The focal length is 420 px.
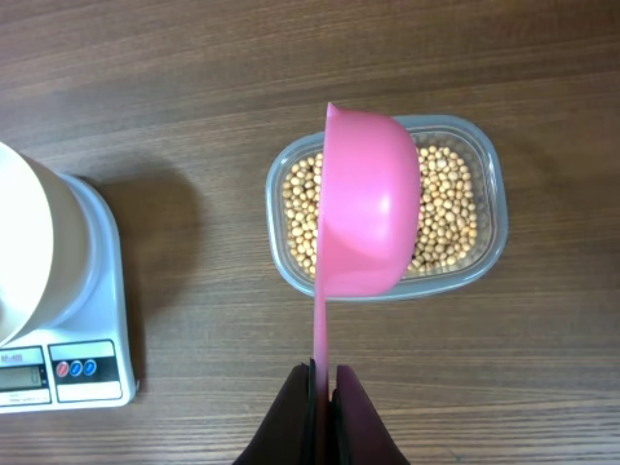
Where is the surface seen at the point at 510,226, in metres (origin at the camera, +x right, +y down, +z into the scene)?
(0.162, -0.005, 0.331)

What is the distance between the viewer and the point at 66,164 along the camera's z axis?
0.417 metres

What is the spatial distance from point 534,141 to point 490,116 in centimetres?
4.0

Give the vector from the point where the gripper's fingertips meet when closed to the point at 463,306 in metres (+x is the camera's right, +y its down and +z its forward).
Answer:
(0.121, 0.026, 0.240)

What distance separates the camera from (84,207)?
1.205 ft

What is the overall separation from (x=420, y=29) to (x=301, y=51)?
0.344 feet

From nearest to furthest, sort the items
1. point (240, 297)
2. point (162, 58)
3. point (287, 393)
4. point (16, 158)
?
point (287, 393) < point (16, 158) < point (240, 297) < point (162, 58)

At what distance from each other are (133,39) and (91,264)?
8.68 inches

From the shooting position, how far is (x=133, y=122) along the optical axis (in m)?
0.404

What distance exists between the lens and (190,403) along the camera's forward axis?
377mm

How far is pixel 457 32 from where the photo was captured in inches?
13.70

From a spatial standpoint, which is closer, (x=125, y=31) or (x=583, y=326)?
(x=583, y=326)

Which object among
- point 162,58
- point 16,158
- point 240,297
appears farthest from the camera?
point 162,58

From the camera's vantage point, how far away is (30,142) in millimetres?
427

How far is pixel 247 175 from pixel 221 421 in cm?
22.0

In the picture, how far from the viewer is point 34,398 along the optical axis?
1.284 ft

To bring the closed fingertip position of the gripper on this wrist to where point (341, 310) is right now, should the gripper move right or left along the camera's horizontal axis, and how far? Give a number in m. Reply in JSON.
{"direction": "right", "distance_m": 0.024}

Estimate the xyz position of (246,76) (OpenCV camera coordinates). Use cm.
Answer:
(-5.8, -14.2, 38.4)

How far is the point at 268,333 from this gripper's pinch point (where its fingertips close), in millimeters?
279

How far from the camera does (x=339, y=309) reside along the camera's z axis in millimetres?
355

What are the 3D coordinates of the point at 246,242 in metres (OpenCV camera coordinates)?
(-0.056, 0.009, 0.375)

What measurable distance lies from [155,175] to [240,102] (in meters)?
0.105

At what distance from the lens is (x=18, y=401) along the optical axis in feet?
1.294

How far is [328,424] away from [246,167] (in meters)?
0.321

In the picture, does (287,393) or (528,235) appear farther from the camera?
(528,235)

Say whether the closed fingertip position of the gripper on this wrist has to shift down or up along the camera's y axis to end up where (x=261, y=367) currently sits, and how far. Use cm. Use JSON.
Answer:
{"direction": "down", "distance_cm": 8.3}

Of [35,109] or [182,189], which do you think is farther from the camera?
[35,109]
